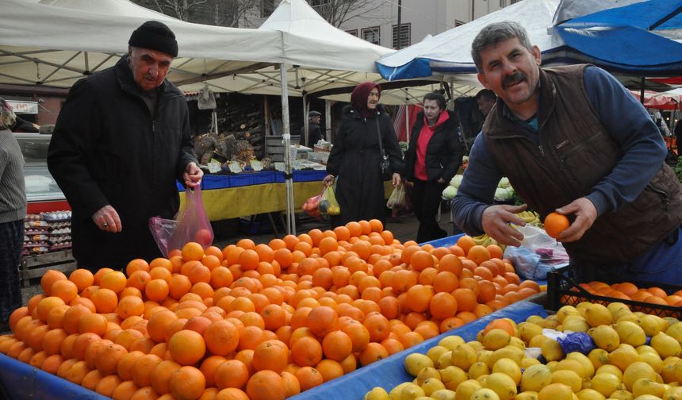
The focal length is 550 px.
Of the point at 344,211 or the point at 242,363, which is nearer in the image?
the point at 242,363

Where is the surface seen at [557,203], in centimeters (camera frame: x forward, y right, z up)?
(234, 92, -2)

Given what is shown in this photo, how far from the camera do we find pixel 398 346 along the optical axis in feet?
6.51

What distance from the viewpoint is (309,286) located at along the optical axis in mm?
2621

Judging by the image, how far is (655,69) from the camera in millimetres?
6223

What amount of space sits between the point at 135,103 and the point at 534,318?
7.60ft

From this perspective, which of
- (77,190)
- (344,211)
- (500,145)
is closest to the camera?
(500,145)

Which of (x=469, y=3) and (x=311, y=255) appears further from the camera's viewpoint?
(x=469, y=3)

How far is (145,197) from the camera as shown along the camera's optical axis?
10.2 feet

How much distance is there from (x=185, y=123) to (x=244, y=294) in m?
1.52

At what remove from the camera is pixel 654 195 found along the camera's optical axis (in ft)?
7.38

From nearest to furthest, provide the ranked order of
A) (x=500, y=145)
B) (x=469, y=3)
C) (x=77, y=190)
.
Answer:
(x=500, y=145) < (x=77, y=190) < (x=469, y=3)

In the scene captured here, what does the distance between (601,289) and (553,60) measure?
4.92m

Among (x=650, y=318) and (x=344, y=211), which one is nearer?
(x=650, y=318)

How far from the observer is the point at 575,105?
7.20 feet

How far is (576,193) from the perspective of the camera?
2244mm

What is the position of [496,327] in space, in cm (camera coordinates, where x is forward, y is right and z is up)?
(190, 54, -44)

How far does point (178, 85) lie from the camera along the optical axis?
941 cm

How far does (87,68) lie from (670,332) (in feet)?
25.0

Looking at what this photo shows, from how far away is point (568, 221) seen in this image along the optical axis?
2012 millimetres

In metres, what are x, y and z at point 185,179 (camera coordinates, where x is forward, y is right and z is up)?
(3.20, -0.90, 0.12)

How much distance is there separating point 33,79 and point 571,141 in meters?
8.01

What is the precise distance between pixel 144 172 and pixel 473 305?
1.92 meters
